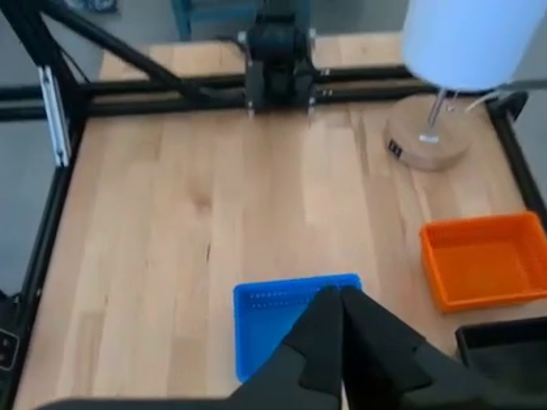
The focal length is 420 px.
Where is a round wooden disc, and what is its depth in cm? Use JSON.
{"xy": [427, 156], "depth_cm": 67.0}
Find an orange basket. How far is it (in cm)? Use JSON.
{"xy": [491, 263], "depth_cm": 59.7}
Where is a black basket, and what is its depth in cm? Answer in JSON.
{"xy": [541, 354], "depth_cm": 53.2}
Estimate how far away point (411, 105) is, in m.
0.72
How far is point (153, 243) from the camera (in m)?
0.63
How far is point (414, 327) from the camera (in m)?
0.57
